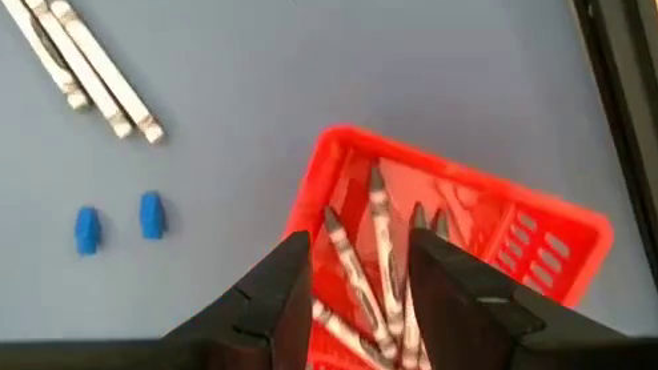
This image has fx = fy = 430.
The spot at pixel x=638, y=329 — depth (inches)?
~8.8 in.

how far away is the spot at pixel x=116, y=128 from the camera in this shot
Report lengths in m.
~0.212 m.

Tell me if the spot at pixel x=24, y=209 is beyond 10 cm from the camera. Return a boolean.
True

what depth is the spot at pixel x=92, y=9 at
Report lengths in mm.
~205 mm.

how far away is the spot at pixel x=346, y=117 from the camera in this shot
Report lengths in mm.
~208 mm.

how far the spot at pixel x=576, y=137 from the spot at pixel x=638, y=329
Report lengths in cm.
~10.8 cm.

